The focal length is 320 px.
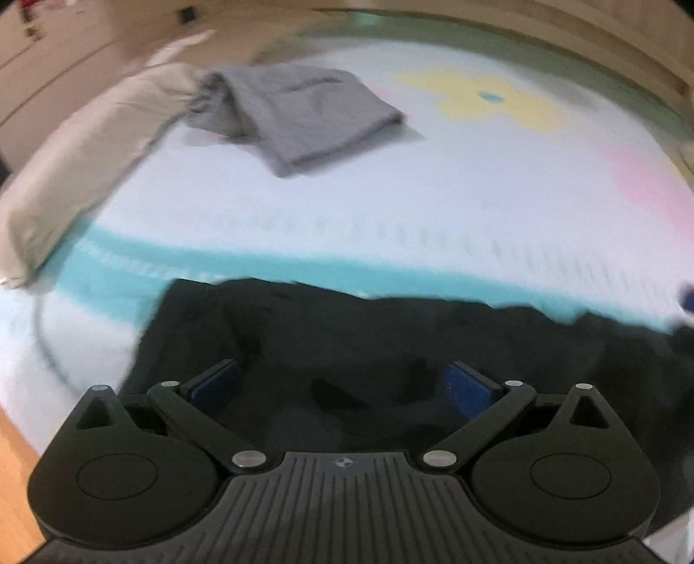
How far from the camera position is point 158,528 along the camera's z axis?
35 millimetres

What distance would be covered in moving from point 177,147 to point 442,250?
1.360ft

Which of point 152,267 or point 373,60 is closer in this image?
point 152,267

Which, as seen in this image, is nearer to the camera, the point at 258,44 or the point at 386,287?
the point at 386,287

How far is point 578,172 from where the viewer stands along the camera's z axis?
35.3 centimetres

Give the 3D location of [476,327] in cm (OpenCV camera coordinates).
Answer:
(8.2, 2.3, 19.1)

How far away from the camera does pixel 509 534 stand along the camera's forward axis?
0.04 meters

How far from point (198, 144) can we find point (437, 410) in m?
0.46

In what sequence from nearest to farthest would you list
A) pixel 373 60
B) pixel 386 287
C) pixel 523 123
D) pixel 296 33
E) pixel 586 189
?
pixel 386 287, pixel 586 189, pixel 523 123, pixel 373 60, pixel 296 33

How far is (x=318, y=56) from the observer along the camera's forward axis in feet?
1.95

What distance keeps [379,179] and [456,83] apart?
366mm

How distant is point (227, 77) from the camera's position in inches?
12.06

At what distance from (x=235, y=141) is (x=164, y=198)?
13.5cm

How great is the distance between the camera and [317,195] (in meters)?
0.33

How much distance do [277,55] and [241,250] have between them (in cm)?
63.1

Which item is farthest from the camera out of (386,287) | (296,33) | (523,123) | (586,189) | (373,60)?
(296,33)

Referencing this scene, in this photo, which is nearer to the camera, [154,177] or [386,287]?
[386,287]

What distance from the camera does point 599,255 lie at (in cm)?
27.3

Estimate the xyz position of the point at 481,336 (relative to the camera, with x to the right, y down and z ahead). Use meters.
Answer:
(0.084, 0.029, 0.187)

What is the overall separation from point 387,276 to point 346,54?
2.072 feet

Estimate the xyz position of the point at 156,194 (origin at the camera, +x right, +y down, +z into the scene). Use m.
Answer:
(-0.243, -0.123, 0.346)

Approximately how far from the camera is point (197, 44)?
21.87 inches

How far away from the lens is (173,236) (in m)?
0.30
